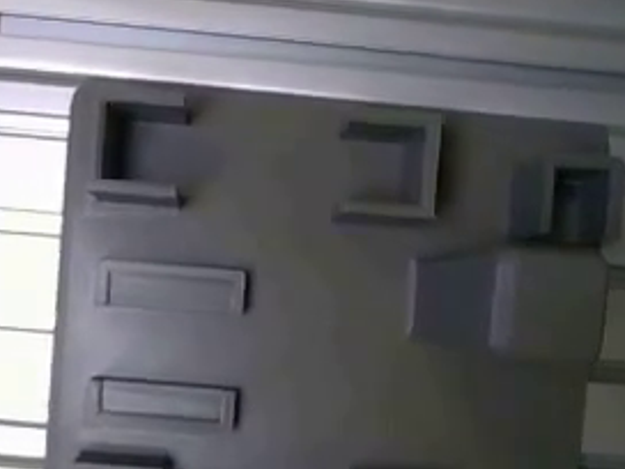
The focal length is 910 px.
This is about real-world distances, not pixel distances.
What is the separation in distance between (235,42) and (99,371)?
14.3cm

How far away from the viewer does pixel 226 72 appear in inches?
14.77

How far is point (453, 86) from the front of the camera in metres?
0.38

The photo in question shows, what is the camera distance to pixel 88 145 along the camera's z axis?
362 mm

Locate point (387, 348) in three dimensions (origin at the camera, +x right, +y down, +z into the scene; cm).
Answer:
(3.0, 4.6, 36.8)

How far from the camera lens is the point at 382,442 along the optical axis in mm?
366

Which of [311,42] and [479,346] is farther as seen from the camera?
[311,42]

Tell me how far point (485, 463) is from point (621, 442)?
0.06 metres

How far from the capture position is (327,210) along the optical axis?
369mm

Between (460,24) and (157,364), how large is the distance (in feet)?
0.60

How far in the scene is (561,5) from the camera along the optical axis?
0.39 metres

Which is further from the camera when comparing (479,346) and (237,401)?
(237,401)

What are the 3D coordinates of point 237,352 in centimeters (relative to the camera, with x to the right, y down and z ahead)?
(-3.0, 4.8, 36.1)

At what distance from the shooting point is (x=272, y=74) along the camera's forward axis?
1.236 feet

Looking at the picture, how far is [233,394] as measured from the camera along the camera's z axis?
1.154ft

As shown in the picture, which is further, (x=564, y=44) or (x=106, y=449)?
(x=564, y=44)

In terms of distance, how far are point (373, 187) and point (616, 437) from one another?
0.15 meters

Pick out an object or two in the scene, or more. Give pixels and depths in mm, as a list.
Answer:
- grey plate (292,329): 364 mm
